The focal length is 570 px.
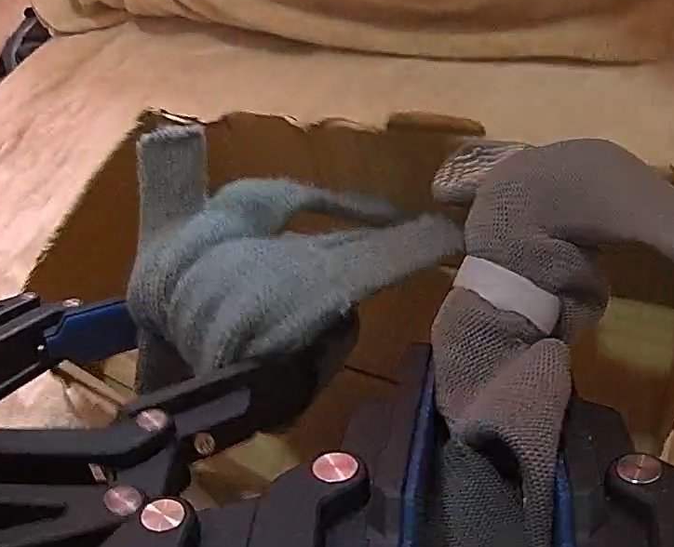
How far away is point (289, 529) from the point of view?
0.07 m

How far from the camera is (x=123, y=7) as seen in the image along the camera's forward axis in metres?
0.62

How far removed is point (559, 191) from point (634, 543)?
67 millimetres

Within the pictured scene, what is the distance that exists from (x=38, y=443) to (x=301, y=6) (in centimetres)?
35.4

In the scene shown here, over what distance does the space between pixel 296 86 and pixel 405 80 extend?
80 millimetres

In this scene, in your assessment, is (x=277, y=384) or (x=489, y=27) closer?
(x=277, y=384)

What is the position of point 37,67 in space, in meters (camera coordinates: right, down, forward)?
(-0.432, -0.261, 0.686)

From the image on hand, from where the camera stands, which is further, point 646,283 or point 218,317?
point 646,283

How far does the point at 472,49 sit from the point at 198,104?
0.20 m

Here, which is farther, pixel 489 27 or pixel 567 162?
pixel 489 27

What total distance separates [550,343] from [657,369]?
0.10m

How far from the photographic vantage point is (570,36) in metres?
0.29

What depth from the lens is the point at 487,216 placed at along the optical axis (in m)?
0.11

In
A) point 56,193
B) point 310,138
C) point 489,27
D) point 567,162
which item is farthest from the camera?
point 56,193

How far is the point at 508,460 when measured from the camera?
91mm

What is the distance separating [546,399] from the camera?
0.300 feet

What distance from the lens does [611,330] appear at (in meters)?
0.19

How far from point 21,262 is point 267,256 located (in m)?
0.30

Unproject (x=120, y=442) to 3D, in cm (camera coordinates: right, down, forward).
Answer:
(-4.9, 3.7, 11.6)

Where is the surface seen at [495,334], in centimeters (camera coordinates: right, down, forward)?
(3.0, 1.2, 10.6)

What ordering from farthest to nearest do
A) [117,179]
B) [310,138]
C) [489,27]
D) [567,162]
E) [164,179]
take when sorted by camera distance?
[489,27]
[117,179]
[310,138]
[164,179]
[567,162]

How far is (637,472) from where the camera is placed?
0.07 meters

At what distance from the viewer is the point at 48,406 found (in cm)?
27.8
